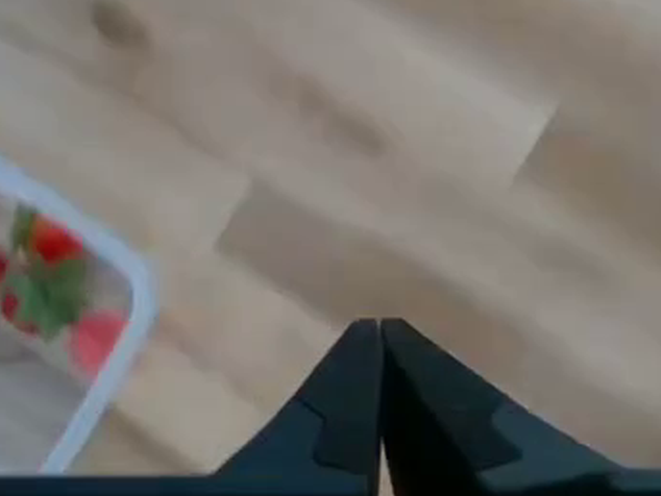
the spot at (31,104) z-depth (centimeters): 31.1
3D distance between the spot at (85,33) and the spot at (154,318) (centimeters): 14.6
dist the spot at (367,441) to the spot at (208,379) (centimeters): 24.3
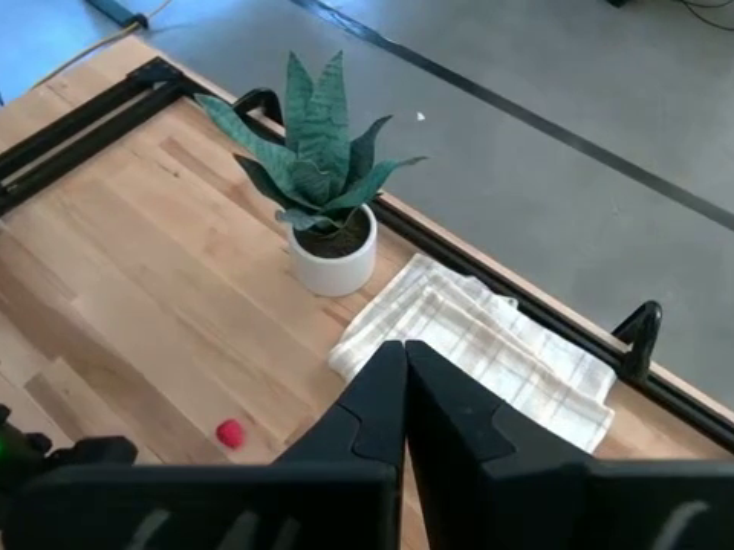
the spot at (211,184) z-depth (centimeters): 66.4
3D distance between the spot at (695,159) and the spot at (211,184) (centimeters): 192.8
dist the spot at (11,177) to the spot at (242,378) (centimeters): 43.6
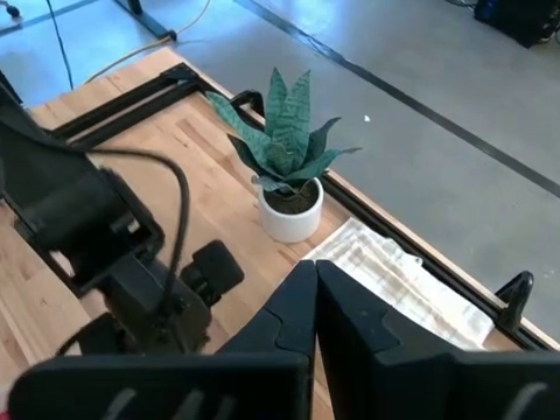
the spot at (295,67) z-depth (centimeters): 232.2
3D distance between the spot at (251,195) and the spot at (368,156) (centimeters): 132.6
dist the spot at (482,170) to the spot at (242,310) (centimeters): 166.1
